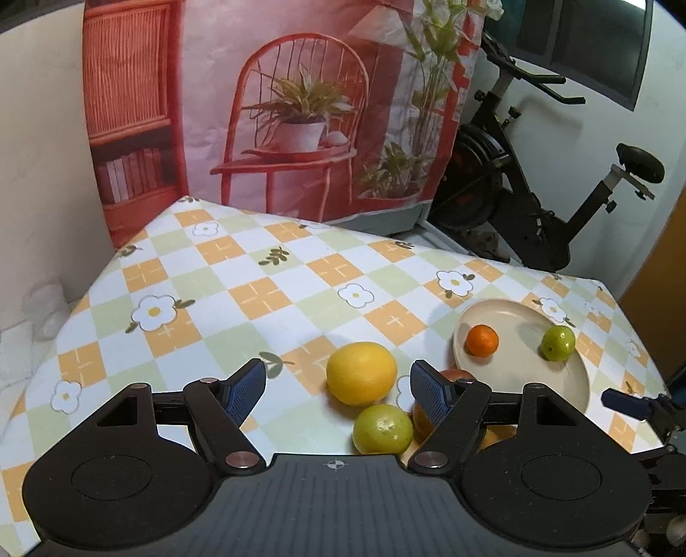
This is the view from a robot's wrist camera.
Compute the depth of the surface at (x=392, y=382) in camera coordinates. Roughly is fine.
Roughly 26 cm from the viewpoint.
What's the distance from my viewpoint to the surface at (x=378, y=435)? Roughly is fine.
The camera is 22 cm from the surface at (x=378, y=435).
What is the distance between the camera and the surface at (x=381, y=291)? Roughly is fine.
40 cm or so.
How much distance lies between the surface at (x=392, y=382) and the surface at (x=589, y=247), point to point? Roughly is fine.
Looks like 143 cm.
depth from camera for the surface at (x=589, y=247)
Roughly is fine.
112 cm, roughly.
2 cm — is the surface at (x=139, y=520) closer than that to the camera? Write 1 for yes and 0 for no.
0
